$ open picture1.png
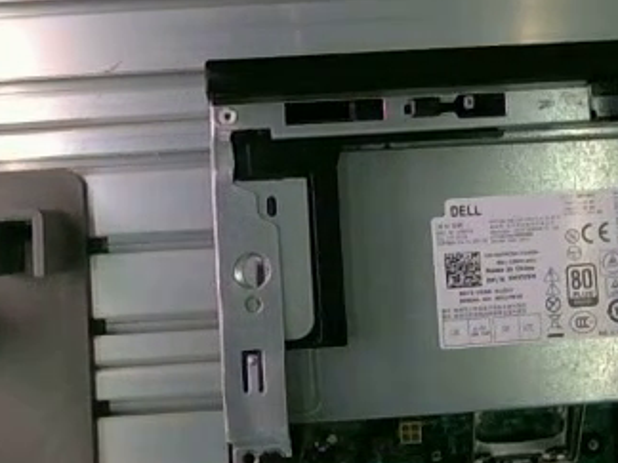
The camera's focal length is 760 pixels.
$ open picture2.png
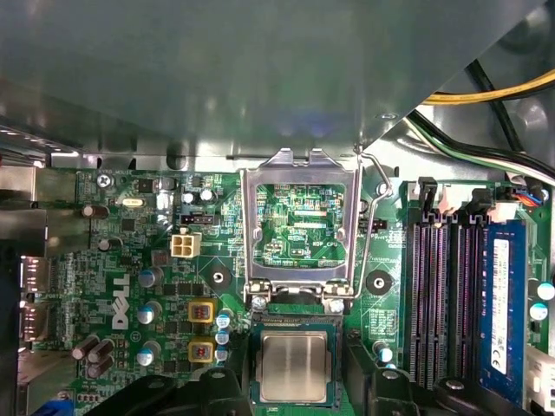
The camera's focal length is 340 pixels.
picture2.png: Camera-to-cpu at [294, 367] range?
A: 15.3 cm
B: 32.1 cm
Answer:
A: 15.3 cm
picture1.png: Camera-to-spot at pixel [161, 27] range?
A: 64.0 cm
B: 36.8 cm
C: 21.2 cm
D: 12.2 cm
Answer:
B: 36.8 cm
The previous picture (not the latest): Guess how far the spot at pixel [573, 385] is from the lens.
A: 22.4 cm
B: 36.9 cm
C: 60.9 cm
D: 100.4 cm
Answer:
A: 22.4 cm
